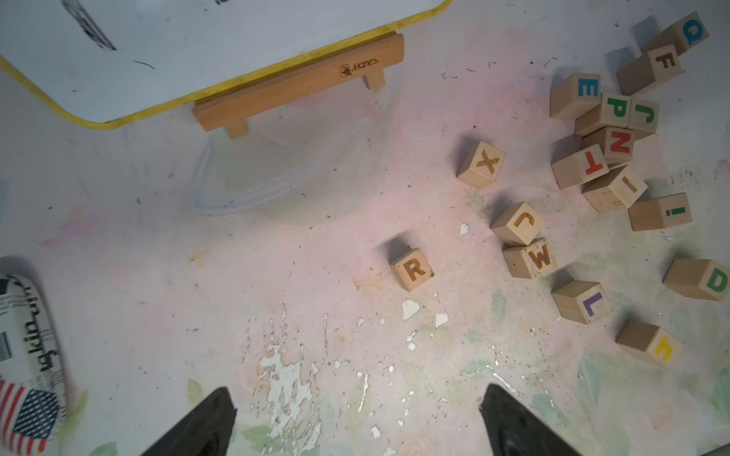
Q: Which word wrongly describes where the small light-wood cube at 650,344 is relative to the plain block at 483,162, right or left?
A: Left.
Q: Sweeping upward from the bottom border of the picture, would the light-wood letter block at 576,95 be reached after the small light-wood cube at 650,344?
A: Yes.
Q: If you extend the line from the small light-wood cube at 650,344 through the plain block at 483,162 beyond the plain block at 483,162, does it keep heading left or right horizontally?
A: Left.
